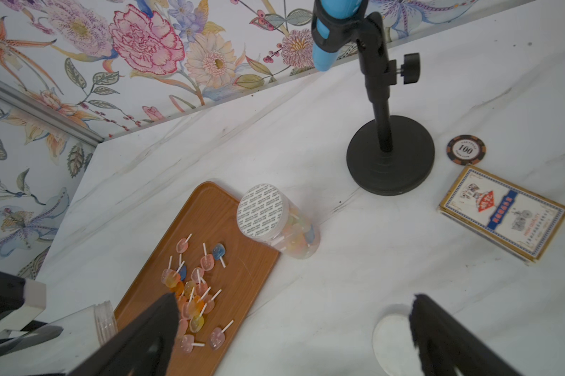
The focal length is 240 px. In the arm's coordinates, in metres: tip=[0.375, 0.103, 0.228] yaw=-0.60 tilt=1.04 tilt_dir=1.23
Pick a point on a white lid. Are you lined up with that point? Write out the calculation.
White lid: at (393, 345)
Going straight down, the gripper lands at: (372, 321)
Error right in the image: about 0.019 m
Error up in the image: about -0.020 m
Image right, in the arm's axes = (cos(yaw), sin(yaw)) = (cos(-0.60), sin(-0.60)) = (0.825, -0.565)
Image up, in the arm's axes = (-sin(yaw), cos(yaw)) = (0.565, 0.825)
Move = error right * image right + error up * image up = 0.019 * (0.825, -0.565) + (-0.020) * (0.565, 0.825) = (0.004, -0.027) m
Goal = tip + move = (0.375, 0.103) + (0.004, -0.027) = (0.379, 0.076) m
Distance to move = sqrt(0.004^2 + (-0.027)^2) = 0.027 m
Lined up (within 0.02 m)? 0.027 >= 0.02, so no
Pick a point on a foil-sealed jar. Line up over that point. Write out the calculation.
Foil-sealed jar: at (260, 212)
Going straight down, the gripper lands at: (372, 321)
Error right in the image: about -0.077 m
Error up in the image: about 0.086 m
Image right, in the arm's axes = (cos(yaw), sin(yaw)) = (cos(-0.60), sin(-0.60)) = (0.825, -0.565)
Image up, in the arm's axes = (-sin(yaw), cos(yaw)) = (0.565, 0.825)
Move = error right * image right + error up * image up = -0.077 * (0.825, -0.565) + 0.086 * (0.565, 0.825) = (-0.015, 0.114) m
Goal = tip + move = (0.375, 0.103) + (-0.015, 0.114) = (0.360, 0.217) m
Distance to move = sqrt((-0.015)^2 + 0.114^2) = 0.115 m
Lined up to begin with (within 0.02 m)? 0.115 >= 0.02, so no
